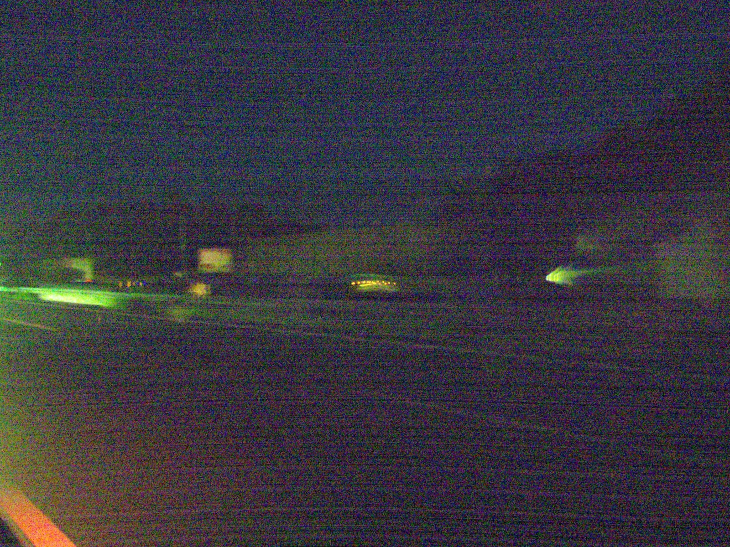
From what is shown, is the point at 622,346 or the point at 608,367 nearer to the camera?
the point at 608,367

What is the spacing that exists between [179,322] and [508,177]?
30901 millimetres

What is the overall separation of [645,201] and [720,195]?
3.59 metres

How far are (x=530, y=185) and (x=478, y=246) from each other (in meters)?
5.93

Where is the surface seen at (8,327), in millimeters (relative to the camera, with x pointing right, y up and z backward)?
(-12110, -1776, -14588)

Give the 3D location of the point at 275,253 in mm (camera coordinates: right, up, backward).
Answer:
(-10699, 2299, -53282)

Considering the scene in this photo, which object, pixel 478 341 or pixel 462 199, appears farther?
pixel 462 199

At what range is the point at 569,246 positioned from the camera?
32.0 metres

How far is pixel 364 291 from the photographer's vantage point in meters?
15.1

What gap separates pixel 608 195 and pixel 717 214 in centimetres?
552

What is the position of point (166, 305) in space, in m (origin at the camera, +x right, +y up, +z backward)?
(-8.71, -1.38, -19.34)

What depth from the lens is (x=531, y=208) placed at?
33226 millimetres

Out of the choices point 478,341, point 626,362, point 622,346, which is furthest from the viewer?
point 478,341

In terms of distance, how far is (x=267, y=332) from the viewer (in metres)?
12.9

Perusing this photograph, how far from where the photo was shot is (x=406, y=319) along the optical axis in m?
12.4

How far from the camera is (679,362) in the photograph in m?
8.37

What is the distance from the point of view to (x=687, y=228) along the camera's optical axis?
27706 mm

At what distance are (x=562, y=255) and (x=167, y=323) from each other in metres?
26.3

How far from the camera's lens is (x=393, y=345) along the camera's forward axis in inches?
402

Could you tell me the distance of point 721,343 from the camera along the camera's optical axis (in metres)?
8.20

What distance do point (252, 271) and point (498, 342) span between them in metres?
48.6

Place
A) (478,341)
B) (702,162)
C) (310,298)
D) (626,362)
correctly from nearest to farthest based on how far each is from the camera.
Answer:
(626,362), (478,341), (310,298), (702,162)

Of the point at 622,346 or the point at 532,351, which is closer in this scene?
the point at 622,346
